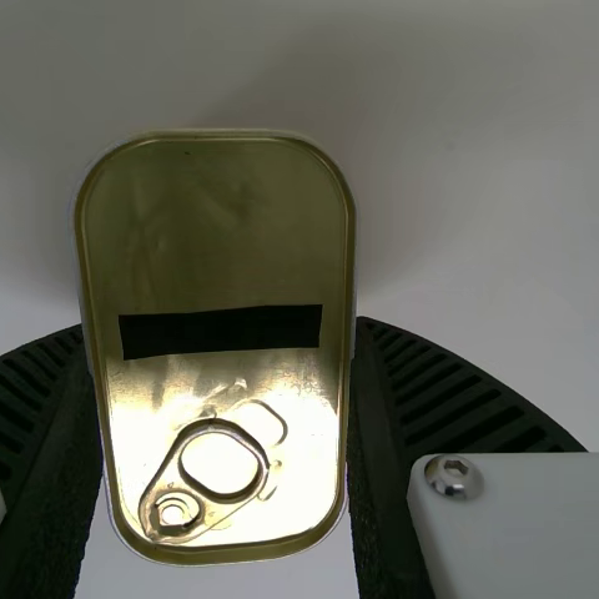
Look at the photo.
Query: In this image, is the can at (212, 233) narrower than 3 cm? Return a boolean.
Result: False
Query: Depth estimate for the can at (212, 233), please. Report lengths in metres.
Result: 0.097 m.
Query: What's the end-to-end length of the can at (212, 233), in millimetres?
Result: My estimate is 93 mm.
